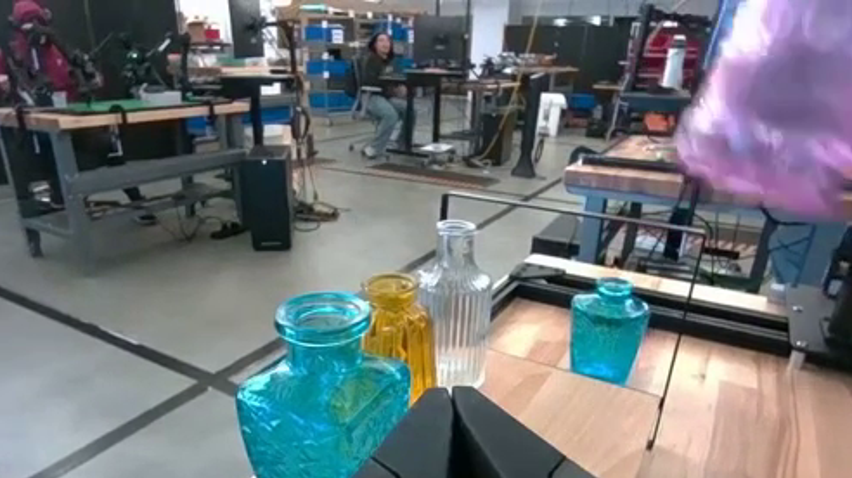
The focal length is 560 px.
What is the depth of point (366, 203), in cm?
448.8
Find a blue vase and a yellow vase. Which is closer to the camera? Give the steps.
Blue vase: pixel (610, 312), depth ≈ 50.6 cm
Yellow vase: pixel (402, 335), depth ≈ 33.9 cm
Comparison: 33.9 < 50.6
Answer: yellow vase
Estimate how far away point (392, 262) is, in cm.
329.8
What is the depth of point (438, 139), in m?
5.76
